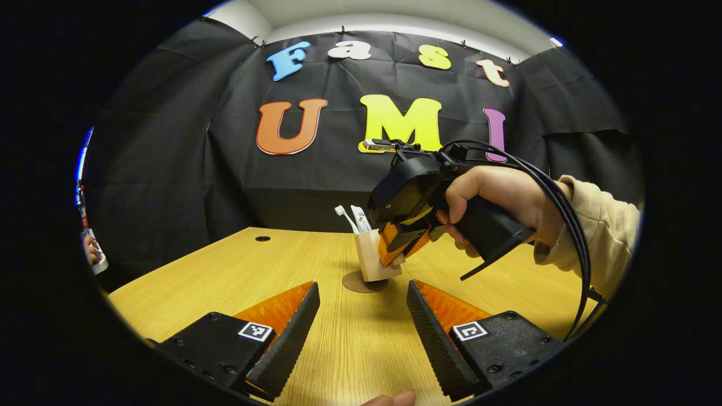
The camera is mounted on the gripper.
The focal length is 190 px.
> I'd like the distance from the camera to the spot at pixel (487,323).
6.2 centimetres
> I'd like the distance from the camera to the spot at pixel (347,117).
68.9 centimetres
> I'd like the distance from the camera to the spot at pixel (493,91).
64.5 centimetres
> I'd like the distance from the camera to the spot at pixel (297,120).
66.9 centimetres
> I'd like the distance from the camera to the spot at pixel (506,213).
13.5 centimetres
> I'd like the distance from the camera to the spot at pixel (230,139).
60.5 centimetres
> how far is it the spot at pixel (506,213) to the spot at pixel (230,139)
87.6 centimetres
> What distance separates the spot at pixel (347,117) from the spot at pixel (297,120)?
20.2 centimetres
